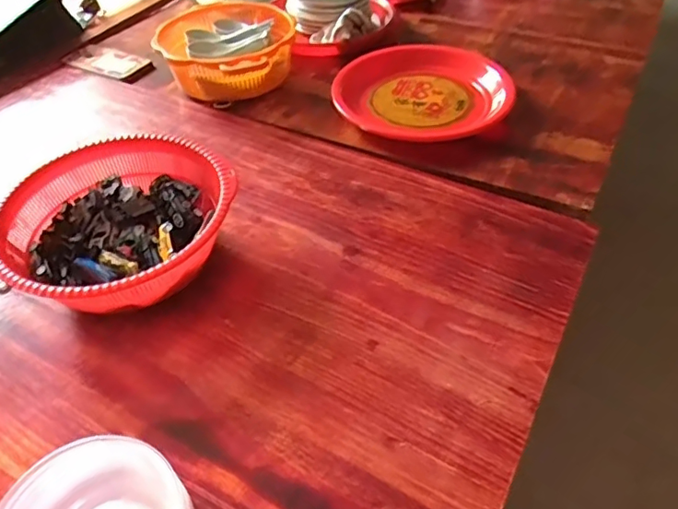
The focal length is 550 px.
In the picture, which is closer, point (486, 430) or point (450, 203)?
point (486, 430)

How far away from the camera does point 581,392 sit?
0.741 metres

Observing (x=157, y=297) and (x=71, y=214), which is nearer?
(x=157, y=297)

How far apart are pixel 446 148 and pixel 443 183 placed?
0.069 meters

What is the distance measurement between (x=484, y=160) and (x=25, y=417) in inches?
22.90

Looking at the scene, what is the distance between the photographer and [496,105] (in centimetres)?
80.4

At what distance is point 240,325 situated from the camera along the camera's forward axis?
1.810 ft

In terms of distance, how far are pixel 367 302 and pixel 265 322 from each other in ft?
0.343

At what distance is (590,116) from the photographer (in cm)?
76.7

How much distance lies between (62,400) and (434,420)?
1.102 feet

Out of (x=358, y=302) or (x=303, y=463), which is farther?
(x=358, y=302)

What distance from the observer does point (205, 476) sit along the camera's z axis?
17.67 inches

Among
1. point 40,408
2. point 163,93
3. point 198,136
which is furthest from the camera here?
point 163,93

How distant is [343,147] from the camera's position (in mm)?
744

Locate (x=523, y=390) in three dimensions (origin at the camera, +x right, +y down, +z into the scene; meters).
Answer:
(0.164, 0.121, 0.489)

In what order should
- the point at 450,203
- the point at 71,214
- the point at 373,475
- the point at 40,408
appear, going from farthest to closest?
1. the point at 450,203
2. the point at 71,214
3. the point at 40,408
4. the point at 373,475

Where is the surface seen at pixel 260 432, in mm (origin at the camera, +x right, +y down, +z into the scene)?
(-68, 153, 473)

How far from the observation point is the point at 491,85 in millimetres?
804

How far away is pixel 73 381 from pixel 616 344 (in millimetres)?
615

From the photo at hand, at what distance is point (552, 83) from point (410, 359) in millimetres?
567

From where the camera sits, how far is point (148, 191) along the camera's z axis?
635 millimetres

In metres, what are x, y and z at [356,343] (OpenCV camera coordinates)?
(0.017, 0.086, 0.531)

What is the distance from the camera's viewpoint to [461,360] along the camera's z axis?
0.515 metres
